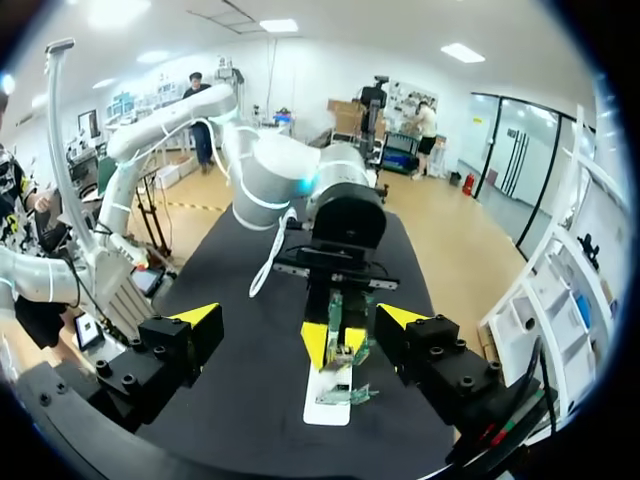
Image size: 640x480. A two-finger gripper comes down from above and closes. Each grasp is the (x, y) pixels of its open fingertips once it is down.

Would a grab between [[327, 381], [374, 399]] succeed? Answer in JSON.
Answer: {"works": true}

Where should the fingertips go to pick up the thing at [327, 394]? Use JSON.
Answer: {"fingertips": [[315, 393], [377, 389]]}

